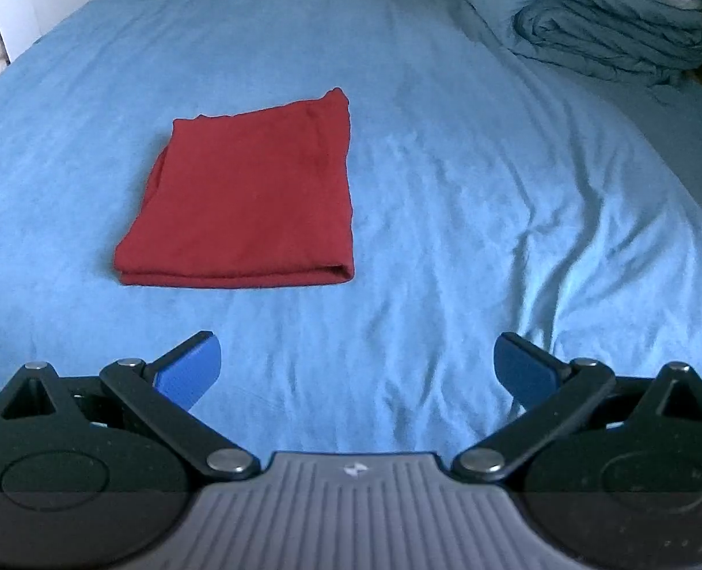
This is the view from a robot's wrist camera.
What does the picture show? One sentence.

A folded red cloth lies on a blue sheet in front of an open two-fingered gripper, with bunched blue bedding at the top right.

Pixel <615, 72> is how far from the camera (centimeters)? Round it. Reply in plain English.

Measured from the camera, pixel <615, 72> is 75 centimeters away.

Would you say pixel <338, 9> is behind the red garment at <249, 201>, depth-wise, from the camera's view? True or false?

true

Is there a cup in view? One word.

No

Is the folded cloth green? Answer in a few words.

No, it's red.

